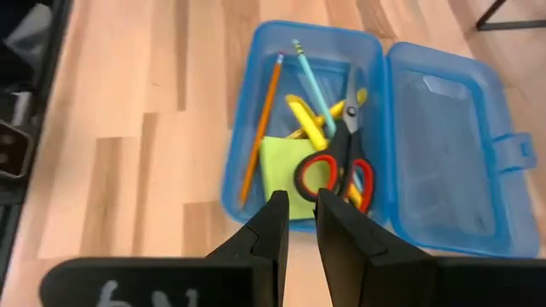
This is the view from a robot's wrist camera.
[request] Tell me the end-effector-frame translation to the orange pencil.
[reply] 17 millimetres to the left, 8 millimetres up and 207 millimetres forward
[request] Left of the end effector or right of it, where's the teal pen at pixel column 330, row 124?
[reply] right
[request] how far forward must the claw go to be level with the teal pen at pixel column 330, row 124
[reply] approx. 175 millimetres
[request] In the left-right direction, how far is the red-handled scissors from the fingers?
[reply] 53 millimetres to the right
